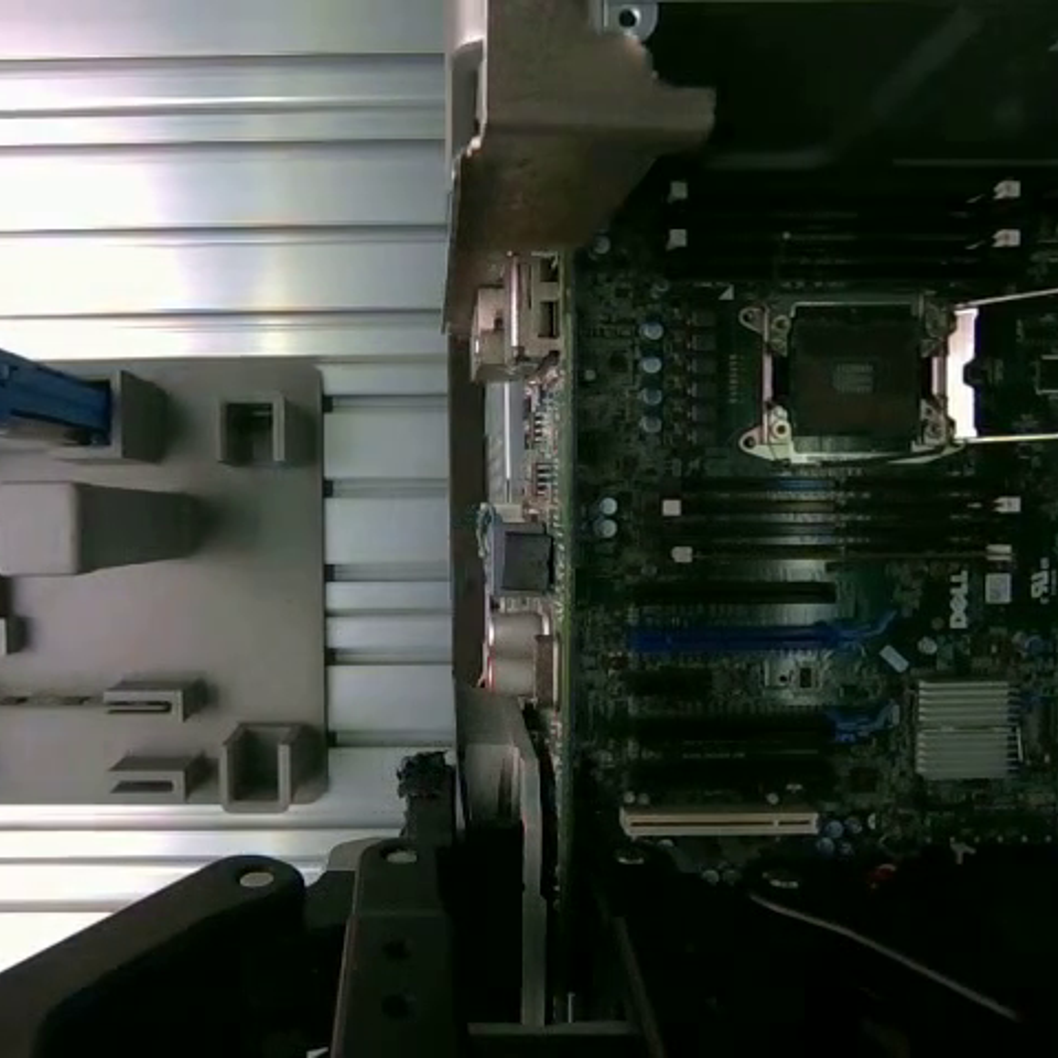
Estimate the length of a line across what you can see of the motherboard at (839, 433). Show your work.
True span ≈ 29.9 cm
Edge pixels: (839, 186), (839, 856)
Span in pixels = 856 - 186 = 670 px
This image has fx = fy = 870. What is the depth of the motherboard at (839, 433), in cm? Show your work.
Distance = focal length × true span / span in pixels = 870 × 29.9 / 670 = 38.8 cm
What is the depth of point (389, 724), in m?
0.41
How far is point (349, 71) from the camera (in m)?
0.40
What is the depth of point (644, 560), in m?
0.39
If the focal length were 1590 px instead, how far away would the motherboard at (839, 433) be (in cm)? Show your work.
Distance = focal length × true span / span in pixels = 1590 × 29.9 / 670 = 71.0 cm
